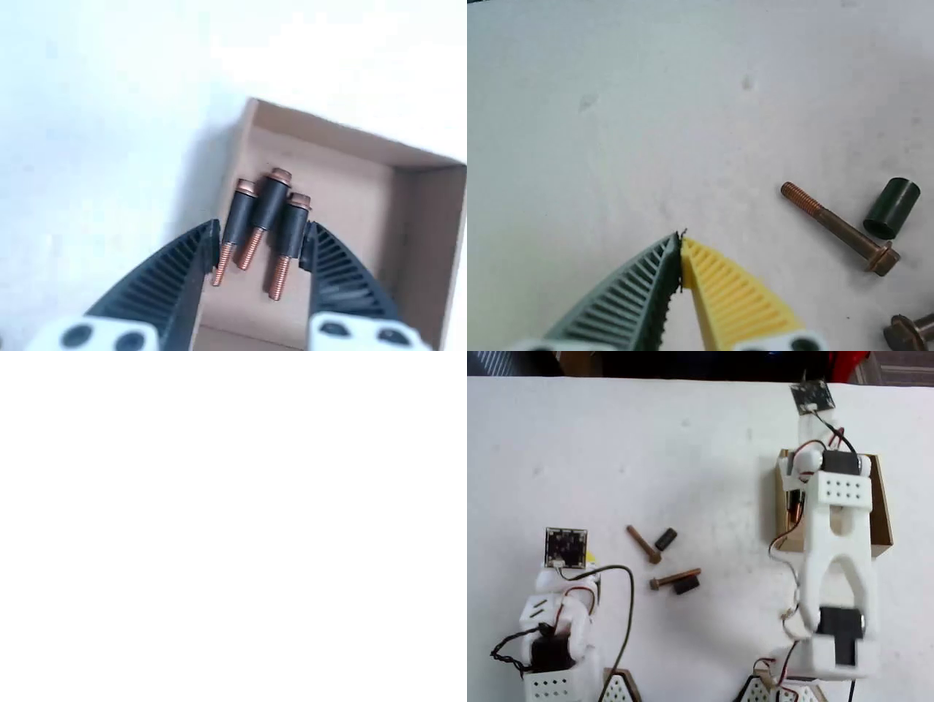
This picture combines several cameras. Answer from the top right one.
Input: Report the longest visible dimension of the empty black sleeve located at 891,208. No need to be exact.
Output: 4 cm
